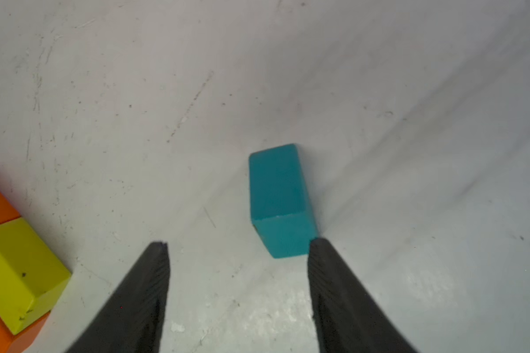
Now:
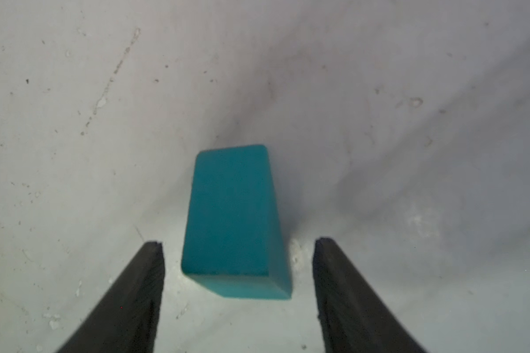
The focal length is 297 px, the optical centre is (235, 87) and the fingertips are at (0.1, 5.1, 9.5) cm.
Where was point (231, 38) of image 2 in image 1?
[273, 76]
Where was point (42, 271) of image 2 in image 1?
[127, 248]
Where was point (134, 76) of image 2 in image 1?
[208, 101]
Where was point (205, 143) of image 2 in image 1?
[256, 145]
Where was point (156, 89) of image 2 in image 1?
[223, 109]
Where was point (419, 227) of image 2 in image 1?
[397, 193]
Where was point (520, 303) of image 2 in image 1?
[465, 241]
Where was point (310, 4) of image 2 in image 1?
[322, 56]
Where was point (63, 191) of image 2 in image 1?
[150, 184]
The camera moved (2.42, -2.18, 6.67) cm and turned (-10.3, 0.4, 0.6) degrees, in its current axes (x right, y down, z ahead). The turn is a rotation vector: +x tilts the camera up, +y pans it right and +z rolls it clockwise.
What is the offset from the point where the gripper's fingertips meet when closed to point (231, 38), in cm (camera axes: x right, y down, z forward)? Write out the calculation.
In image 1: (273, 76)
Lens distortion: small
Without the rotation = (273, 76) rotated by (10.3, -0.4, -0.6) degrees = (271, 21)
Disparity in x = 271 - 231 = 40 px
Pixels from centre = 271 - 235 = 36 px
Depth = (focal length · move right - pixels from centre · move ahead) / disparity = (297 · 2.42 - 36 · 6.67) / 40 = (718.74 - 240.12) / 40 = 478.62 / 40 = 12.0 cm
Right of the camera ≈ -0.1 cm
Down from the camera ≈ -1.8 cm
From the fingertips = (right, down, depth) - fingertips = (-0.1, -1.8, 12.0) - (0.1, 5.1, 9.5) = (-0.2, -6.9, 2.5) cm
Would closing now pinch that exact spot? no
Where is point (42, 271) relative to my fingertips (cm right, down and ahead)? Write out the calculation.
In image 1: (127, 248)
Lens distortion: small
Without the rotation = (127, 248) rotated by (10.3, -0.4, -0.6) degrees = (134, 186)
Disparity in x = 134 - 42 = 92 px
Pixels from centre = 134 - 235 = -101 px
Depth = (focal length · move right - pixels from centre · move ahead) / disparity = (297 · 2.42 - (-101) · 6.67) / 92 = (718.74 - (-673.67)) / 92 = 1392.41 / 92 = 15.1 cm
Right of the camera ≈ -9.8 cm
Down from the camera ≈ 8.8 cm
From the fingertips = (right, down, depth) - fingertips = (-9.8, 8.8, 15.1) - (0.1, 5.1, 9.5) = (-9.9, 3.7, 5.6) cm
Would closing now pinch that exact spot? no
